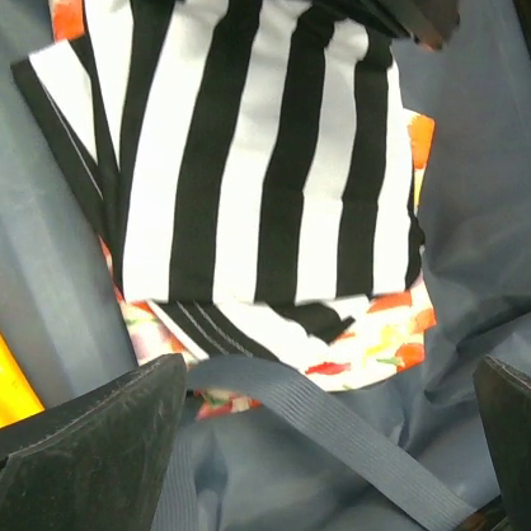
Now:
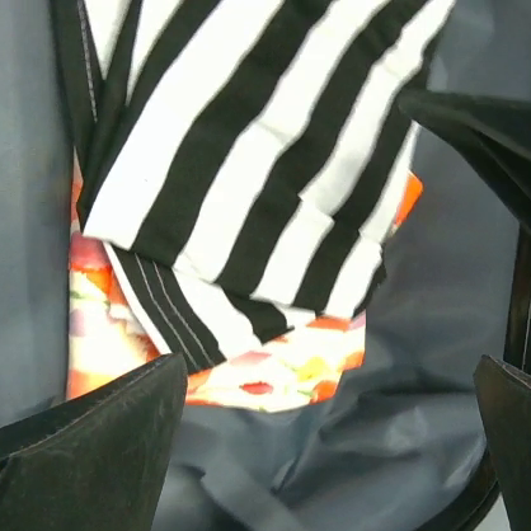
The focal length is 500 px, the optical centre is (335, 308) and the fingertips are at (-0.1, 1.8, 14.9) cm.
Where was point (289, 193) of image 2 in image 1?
[290, 195]
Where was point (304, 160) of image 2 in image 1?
[292, 160]
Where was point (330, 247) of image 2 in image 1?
[353, 228]
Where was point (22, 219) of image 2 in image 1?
[79, 308]
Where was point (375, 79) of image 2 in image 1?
[331, 61]
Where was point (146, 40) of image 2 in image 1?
[116, 120]
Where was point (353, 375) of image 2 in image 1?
[440, 329]
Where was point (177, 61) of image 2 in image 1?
[143, 125]
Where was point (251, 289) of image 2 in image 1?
[292, 296]
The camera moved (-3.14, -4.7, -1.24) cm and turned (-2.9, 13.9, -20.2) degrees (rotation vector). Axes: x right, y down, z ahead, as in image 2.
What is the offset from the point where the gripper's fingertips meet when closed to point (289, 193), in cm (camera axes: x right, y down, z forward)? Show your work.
Match in image 1: (290, 195)
Lens distortion: small
With the camera's turn undone = (290, 195) rotated by (2.9, -13.9, 20.2) degrees = (214, 132)
Parallax in x = 214 - 289 = -75 px
Pixels from centre = 214 - 335 = -121 px
Depth = (focal length * move right - pixels from centre * move ahead) / parallax = (500 * (-3.14) - (-121) * (-1.24)) / (-75) = (-1570 - 150.04) / (-75) = -1720.04 / (-75) = 22.9 cm
Right of the camera = (x - centre x) * depth / focal length = (289 - 335) * 22.9 / 500 = -2.1 cm
Down from the camera = (y - centre y) * depth / focal length = (193 - 308) * 22.9 / 500 = -5.3 cm
From the fingertips = (right, down, depth) - fingertips = (-2.1, -5.3, 22.9) - (-0.1, 1.8, 14.9) = (-2.0, -7.1, 8.0) cm
If I closed now, would that point be between the fingertips? no
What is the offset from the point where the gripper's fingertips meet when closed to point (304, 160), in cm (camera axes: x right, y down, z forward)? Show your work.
Match in image 1: (292, 160)
Lens distortion: small
With the camera's turn undone = (292, 160) rotated by (2.9, -13.9, 20.2) degrees = (228, 98)
Parallax in x = 228 - 304 = -76 px
Pixels from centre = 228 - 335 = -107 px
Depth = (focal length * move right - pixels from centre * move ahead) / parallax = (500 * (-3.14) - (-107) * (-1.24)) / (-76) = (-1570 - 132.68) / (-76) = -1702.68 / (-76) = 22.4 cm
Right of the camera = (x - centre x) * depth / focal length = (304 - 335) * 22.4 / 500 = -1.4 cm
Down from the camera = (y - centre y) * depth / focal length = (160 - 308) * 22.4 / 500 = -6.6 cm
From the fingertips = (right, down, depth) - fingertips = (-1.4, -6.6, 22.4) - (-0.1, 1.8, 14.9) = (-1.3, -8.4, 7.5) cm
If I closed now, would that point be between the fingertips? no
